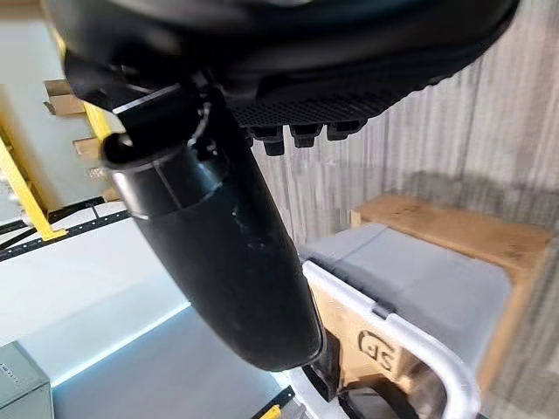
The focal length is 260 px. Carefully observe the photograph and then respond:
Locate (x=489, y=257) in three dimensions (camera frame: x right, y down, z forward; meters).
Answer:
(0.429, 0.080, 0.537)

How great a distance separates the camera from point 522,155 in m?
0.504

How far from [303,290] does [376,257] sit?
1.767ft

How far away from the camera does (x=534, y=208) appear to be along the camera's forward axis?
518mm

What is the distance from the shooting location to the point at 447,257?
1.824ft

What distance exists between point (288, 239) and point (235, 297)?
2.3 centimetres

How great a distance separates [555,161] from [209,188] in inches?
26.23

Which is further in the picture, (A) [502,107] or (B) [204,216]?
(A) [502,107]

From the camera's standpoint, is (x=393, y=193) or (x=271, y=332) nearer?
(x=271, y=332)

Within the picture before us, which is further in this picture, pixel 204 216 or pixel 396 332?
pixel 396 332

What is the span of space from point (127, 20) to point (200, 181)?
0.030 meters

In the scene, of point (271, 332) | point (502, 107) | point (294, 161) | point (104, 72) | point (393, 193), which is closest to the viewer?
point (104, 72)

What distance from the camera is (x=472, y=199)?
0.598 m

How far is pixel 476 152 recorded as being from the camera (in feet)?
1.838

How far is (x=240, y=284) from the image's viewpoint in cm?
7.1

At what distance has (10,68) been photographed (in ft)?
3.647

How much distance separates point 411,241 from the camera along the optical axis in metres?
0.626

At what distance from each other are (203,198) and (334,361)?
0.624 m

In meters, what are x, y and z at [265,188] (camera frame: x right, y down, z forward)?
(-0.004, -0.008, 0.074)

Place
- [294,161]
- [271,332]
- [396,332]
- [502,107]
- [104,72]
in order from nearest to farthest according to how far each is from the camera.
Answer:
[104,72] < [271,332] < [396,332] < [502,107] < [294,161]

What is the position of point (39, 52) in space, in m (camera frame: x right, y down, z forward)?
(-1.058, -0.734, 1.146)

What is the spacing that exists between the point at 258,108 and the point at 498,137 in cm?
64.5

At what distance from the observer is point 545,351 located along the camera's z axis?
22.99 inches
